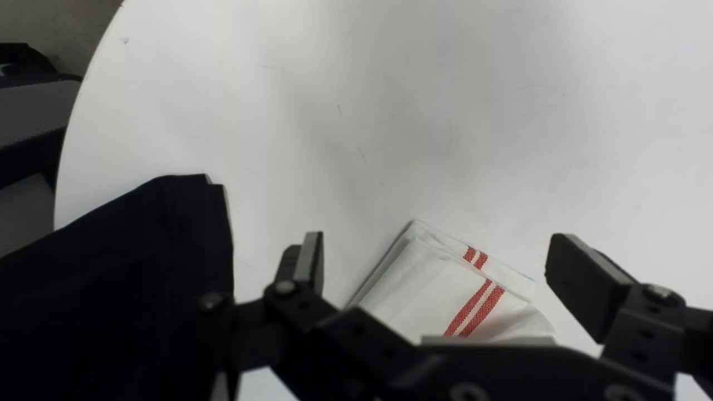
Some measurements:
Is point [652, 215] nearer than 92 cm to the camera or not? Yes
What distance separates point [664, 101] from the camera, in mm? Roughly 366 mm.
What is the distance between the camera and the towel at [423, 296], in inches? The depth is 15.3 in.
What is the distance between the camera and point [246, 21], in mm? It's 362 mm away.
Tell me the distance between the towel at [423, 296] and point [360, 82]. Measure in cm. Looks like 20.7 cm.
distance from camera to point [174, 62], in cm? I'd estimate 37.2 cm.
